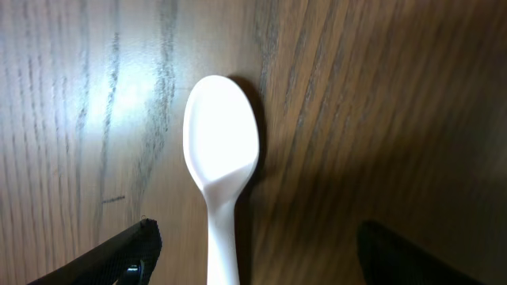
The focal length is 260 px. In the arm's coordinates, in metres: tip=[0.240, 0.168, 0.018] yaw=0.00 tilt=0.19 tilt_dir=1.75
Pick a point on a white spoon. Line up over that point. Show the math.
White spoon: at (220, 135)
Spot straight below the gripper: (256, 195)
Gap right in the picture ≈ -0.016 m
Gap up in the picture ≈ 0.030 m
Picture right, in the arm's axes = (cos(yaw), sin(yaw)) = (cos(0.00), sin(0.00)) = (1.000, 0.000)
Picture up, in the arm's axes = (-sin(yaw), cos(yaw)) = (0.000, 1.000)
Move = gap right × picture right + gap up × picture up = -0.016 × (1.000, 0.000) + 0.030 × (0.000, 1.000) = (-0.016, 0.030) m
Target = tip + move = (0.240, 0.168) + (-0.016, 0.030) = (0.224, 0.198) m
Distance to move = √((-0.016)² + 0.030²) = 0.034 m
Lined up to begin with (within 0.02 m)? 0.034 ≥ 0.02, so no
